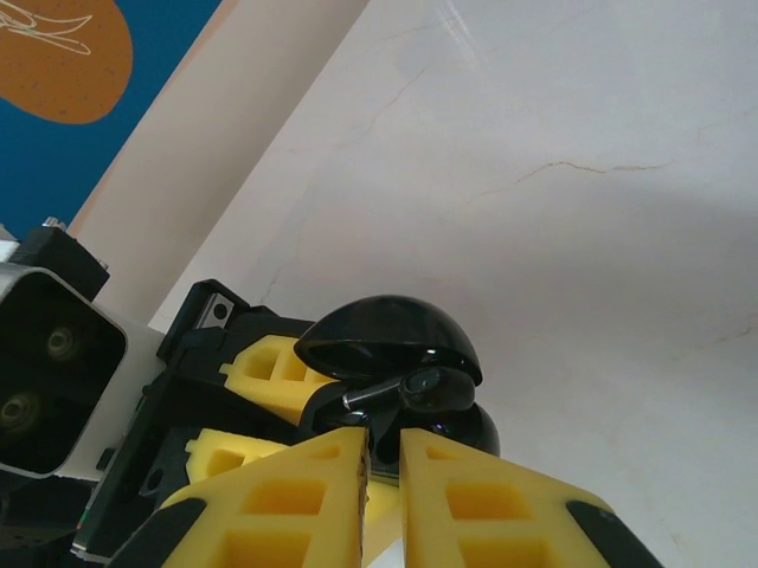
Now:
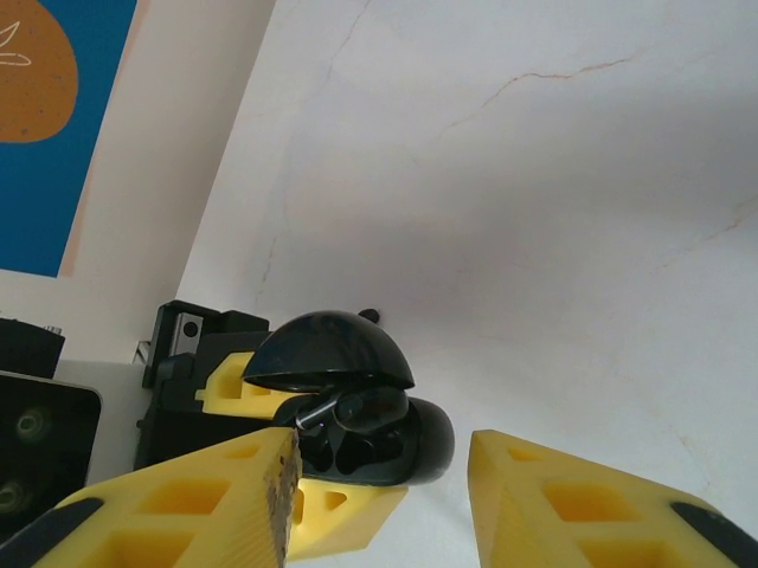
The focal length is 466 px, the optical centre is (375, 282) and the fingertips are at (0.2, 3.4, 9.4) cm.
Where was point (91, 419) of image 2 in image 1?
[109, 365]
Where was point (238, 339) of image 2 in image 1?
[278, 322]
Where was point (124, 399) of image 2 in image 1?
[137, 360]
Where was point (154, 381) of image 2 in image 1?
[174, 349]
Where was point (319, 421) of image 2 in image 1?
[364, 406]
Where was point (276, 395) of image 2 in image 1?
[310, 382]
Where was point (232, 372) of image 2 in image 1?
[264, 353]
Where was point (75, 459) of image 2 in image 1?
[75, 408]
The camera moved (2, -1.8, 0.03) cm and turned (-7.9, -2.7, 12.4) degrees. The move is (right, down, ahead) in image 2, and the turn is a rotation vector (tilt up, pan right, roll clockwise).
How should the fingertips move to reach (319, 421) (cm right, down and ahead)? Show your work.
Same point in image 1: (364, 406)
Lens distortion: small
Without the rotation = (364, 406) rotated by (7.9, 2.7, -12.4) degrees = (405, 337)
Parallax in x = 405 - 319 = 86 px
Pixels from centre = 405 - 375 = 30 px
Depth = (focal length * move right - pixels from centre * move ahead) / parallax = (466 * 2 - 30 * 0.03) / 86 = (932 - 0.9) / 86 = 931.1 / 86 = 10.8 cm
Right of the camera = (x - centre x) * depth / focal length = (319 - 375) * 10.8 / 466 = -1.3 cm
Down from the camera = (y - centre y) * depth / focal length = (421 - 282) * 10.8 / 466 = 3.2 cm
Offset = (right, down, depth) - fingertips = (-1.3, 3.2, 10.8) - (0.2, 3.4, 9.4) = (-1.5, -0.2, 1.4) cm
Between the fingers? maybe
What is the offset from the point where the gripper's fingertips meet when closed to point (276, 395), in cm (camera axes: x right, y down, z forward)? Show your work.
Same point in image 1: (310, 382)
Lens distortion: small
Without the rotation = (310, 382) rotated by (7.9, 2.7, -12.4) degrees = (349, 325)
Parallax in x = 349 - 276 = 73 px
Pixels from centre = 349 - 375 = -26 px
Depth = (focal length * move right - pixels from centre * move ahead) / parallax = (466 * 2 - (-26) * 0.03) / 73 = (932 - (-0.78)) / 73 = 932.78 / 73 = 12.8 cm
Right of the camera = (x - centre x) * depth / focal length = (276 - 375) * 12.8 / 466 = -2.7 cm
Down from the camera = (y - centre y) * depth / focal length = (395 - 282) * 12.8 / 466 = 3.1 cm
Offset = (right, down, depth) - fingertips = (-2.7, 3.1, 12.8) - (0.2, 3.4, 9.4) = (-2.9, -0.3, 3.4) cm
Between the fingers? no
